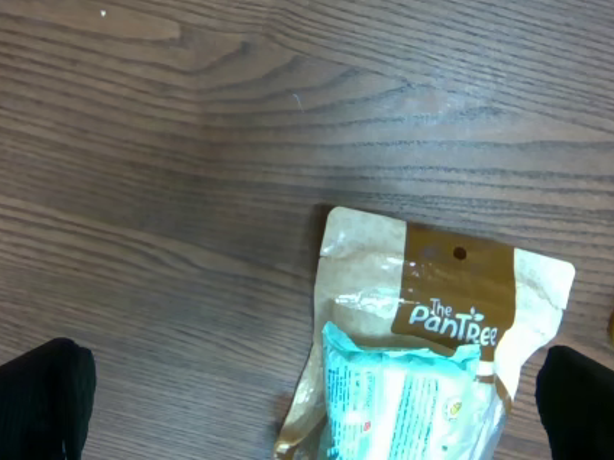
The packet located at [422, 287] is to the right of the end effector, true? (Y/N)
Y.
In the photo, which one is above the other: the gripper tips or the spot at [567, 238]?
The spot at [567, 238].
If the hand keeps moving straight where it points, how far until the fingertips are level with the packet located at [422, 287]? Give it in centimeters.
13
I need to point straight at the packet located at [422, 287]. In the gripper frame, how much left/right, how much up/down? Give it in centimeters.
6 right, 8 down
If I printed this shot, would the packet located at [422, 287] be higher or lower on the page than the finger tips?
Higher.
